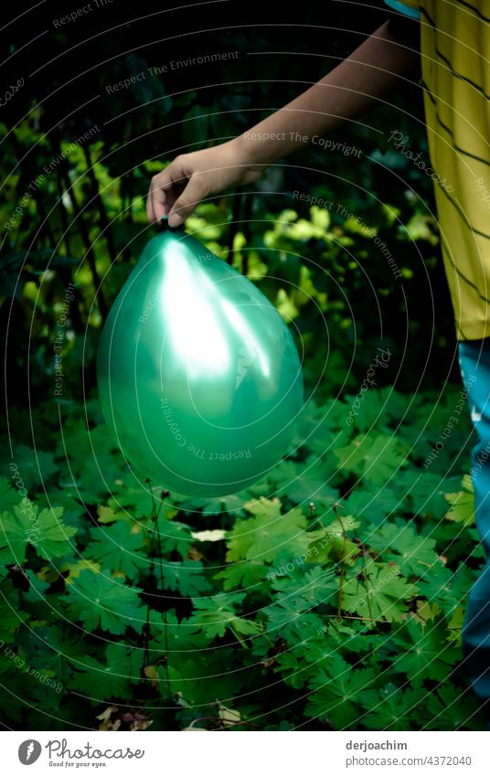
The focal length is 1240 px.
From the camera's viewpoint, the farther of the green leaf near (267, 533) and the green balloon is the green leaf.
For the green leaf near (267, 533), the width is 0.10m.
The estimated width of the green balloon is 0.20m.
